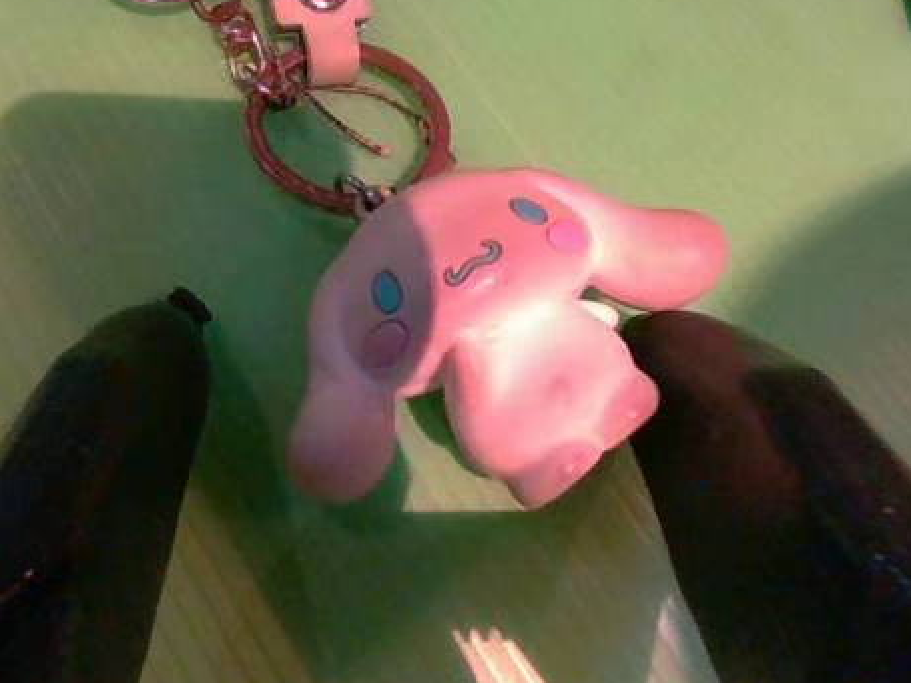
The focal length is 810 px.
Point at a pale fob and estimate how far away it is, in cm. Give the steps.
Pixel: (453, 295)
Opposite edges: (312, 315), (637, 368)
Apparent size = sqrt((637 - 312)**2 + (368 - 315)**2) = 329 px
Real size ~ 3.7 cm
Depth = focal length * real size / apparent size = 810 * 3.7 / 329 = 9.1 cm
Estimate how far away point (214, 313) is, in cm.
11.1
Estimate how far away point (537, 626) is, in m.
0.101
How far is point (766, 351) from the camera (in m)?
0.086
